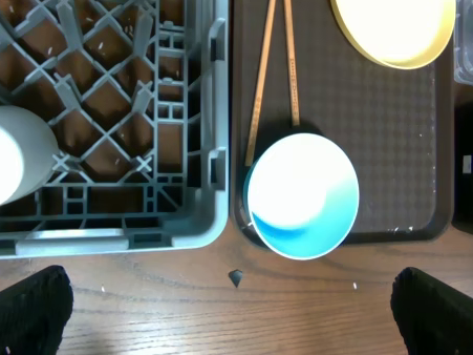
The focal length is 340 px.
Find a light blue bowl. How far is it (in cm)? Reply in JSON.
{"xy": [301, 185], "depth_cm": 36.4}
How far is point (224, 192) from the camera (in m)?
0.242
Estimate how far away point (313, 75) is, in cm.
38.2
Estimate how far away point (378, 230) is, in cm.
40.5
